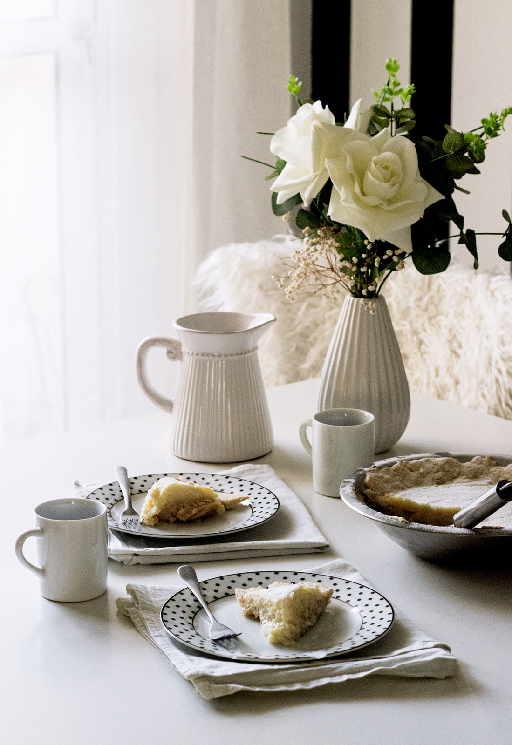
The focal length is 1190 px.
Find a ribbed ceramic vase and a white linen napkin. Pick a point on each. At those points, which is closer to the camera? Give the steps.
Ribbed ceramic vase: pixel (367, 369), depth: about 134.9 cm
White linen napkin: pixel (296, 675), depth: about 94.3 cm
Compare the depths: 94.3 < 134.9
Answer: white linen napkin
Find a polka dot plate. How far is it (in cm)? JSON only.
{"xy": [252, 646], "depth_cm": 97.6}
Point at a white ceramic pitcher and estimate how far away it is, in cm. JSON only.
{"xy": [215, 387], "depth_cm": 132.2}
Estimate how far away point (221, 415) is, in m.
1.327
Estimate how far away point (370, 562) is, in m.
1.122
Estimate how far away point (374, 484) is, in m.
1.146
